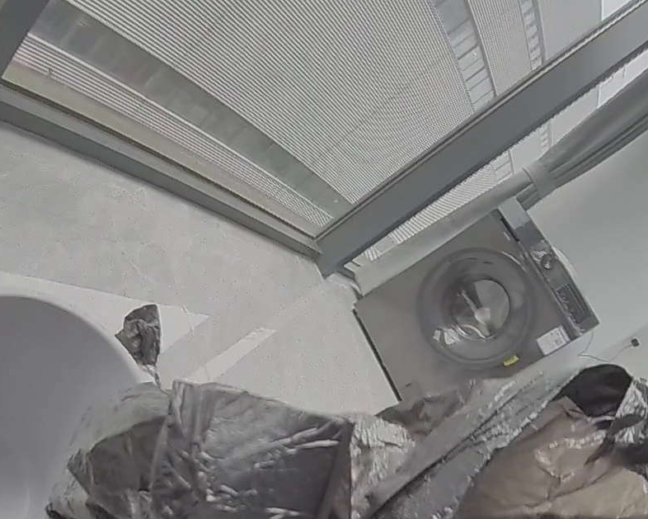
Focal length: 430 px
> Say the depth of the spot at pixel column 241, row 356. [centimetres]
96.1 cm
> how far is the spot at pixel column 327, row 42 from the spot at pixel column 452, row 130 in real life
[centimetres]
77.2 cm
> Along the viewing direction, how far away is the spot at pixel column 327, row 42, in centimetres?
105.5 cm
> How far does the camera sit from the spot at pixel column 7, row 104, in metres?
0.678 m
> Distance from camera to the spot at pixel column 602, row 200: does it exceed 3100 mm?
no
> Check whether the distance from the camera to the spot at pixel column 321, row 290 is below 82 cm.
no
